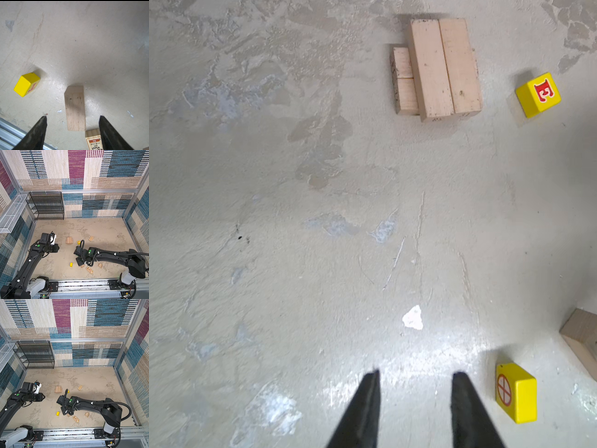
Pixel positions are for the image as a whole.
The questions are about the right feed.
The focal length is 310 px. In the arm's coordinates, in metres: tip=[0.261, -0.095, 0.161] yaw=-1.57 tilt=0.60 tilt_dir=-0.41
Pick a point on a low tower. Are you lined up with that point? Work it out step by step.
Low tower: pixel (442, 69)
Spot straight below the gripper: (361, 269)
Offset right in the picture ≈ 0.060 m
Offset up in the picture ≈ 0.147 m
Picture right, in the arm's axes = (cos(yaw), sin(yaw)) = (cos(-1.57), sin(-1.57)) = (0.001, -1.000)
Picture up, in the arm's axes = (-sin(yaw), cos(yaw)) = (1.000, 0.001)
Move = offset right · picture right + offset up · picture up = 0.060 · (0.001, -1.000) + 0.147 · (1.000, 0.001) = (0.147, -0.060) m
Target = tip + move = (0.261, -0.095) + (0.147, -0.060) = (0.408, -0.155) m
Distance to move = √(0.147² + (-0.060)²) = 0.159 m
Lined up (within 0.02 m)? 0.159 ≥ 0.02, so no
